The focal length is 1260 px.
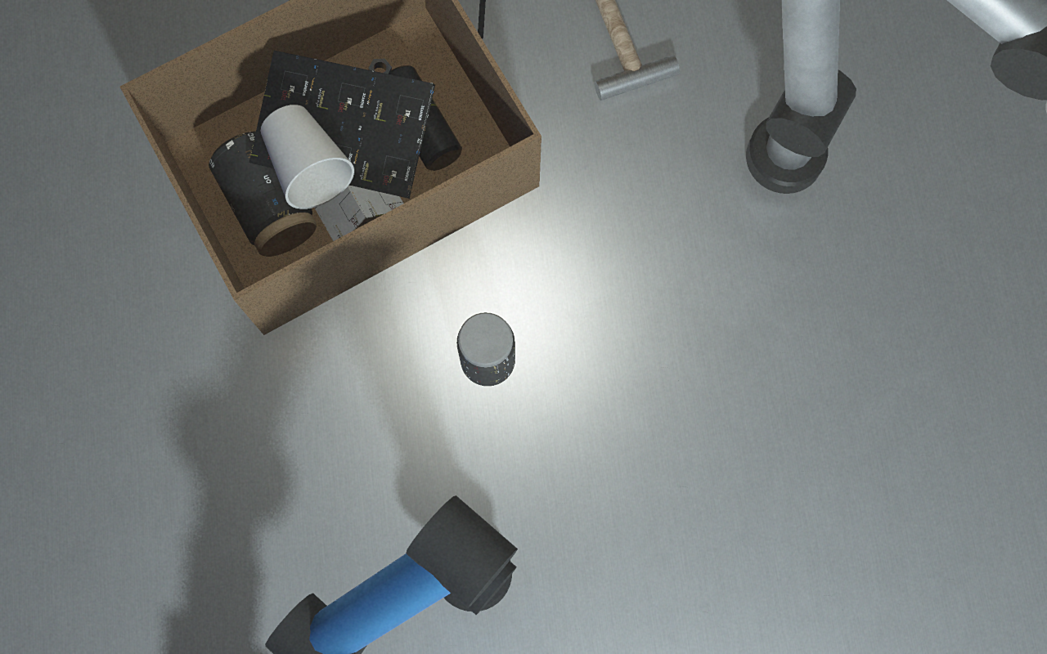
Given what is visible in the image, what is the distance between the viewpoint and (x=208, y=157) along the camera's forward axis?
1.642m

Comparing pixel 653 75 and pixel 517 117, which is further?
pixel 653 75

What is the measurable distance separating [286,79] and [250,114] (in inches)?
5.76

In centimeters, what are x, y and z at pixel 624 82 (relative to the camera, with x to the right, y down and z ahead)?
(13.2, -31.9, 164.4)

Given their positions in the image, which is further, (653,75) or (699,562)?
(653,75)

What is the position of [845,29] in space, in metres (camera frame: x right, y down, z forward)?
(0.431, -0.398, 1.690)

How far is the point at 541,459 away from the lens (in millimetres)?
1552

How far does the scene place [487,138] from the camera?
1.649 m

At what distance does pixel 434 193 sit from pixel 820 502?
23.56 inches

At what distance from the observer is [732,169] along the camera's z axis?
1.642m

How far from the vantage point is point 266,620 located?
4.937 ft

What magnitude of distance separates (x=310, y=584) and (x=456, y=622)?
0.593 feet

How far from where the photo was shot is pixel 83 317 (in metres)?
1.593

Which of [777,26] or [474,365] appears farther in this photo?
[777,26]

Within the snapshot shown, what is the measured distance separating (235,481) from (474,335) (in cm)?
35.4

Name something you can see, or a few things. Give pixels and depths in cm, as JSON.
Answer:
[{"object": "book", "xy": [353, 117], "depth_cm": 151.6}]

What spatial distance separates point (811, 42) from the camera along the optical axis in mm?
1312

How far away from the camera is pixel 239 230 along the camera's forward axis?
5.308ft
